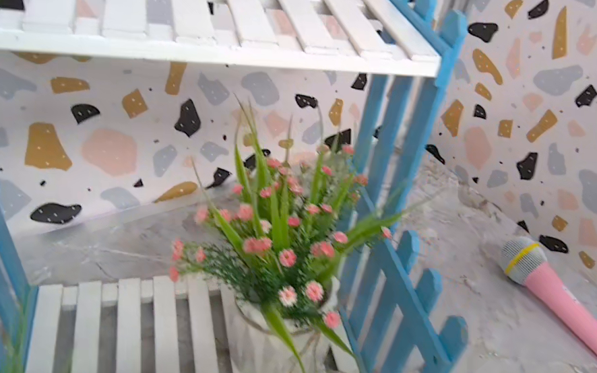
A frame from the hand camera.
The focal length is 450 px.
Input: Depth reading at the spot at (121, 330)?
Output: 40.0 cm
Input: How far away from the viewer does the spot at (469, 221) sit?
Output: 61.6 cm
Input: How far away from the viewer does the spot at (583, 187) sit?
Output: 59.2 cm
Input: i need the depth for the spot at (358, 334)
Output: 39.5 cm
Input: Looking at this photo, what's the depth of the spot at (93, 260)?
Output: 47.8 cm
